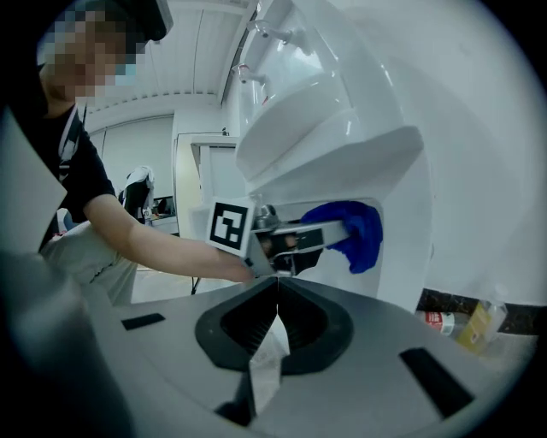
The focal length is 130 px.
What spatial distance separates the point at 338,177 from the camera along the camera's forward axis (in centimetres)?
10.7

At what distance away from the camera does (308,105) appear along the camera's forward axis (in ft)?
0.235

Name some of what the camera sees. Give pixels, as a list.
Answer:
- bottles (474,326)
- bunched blue cloth (358,233)

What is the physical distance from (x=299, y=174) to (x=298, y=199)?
76 millimetres

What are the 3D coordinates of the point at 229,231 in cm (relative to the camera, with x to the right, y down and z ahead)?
(-5.6, 1.9, 15.3)

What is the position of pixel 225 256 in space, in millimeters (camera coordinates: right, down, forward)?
(-76, 61, 183)

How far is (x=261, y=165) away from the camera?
0.161 meters

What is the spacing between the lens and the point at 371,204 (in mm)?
100

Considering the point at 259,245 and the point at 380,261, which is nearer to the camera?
the point at 380,261

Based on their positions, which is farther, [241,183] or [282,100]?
[241,183]

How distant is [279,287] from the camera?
0.325ft

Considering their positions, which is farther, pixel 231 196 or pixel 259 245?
pixel 231 196

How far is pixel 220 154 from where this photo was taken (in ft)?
2.290

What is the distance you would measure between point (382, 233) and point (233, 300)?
0.409 ft

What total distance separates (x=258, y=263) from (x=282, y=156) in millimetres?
125

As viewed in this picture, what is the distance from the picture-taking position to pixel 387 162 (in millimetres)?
67

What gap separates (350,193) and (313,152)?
0.056 m

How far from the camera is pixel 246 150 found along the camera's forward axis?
0.478ft
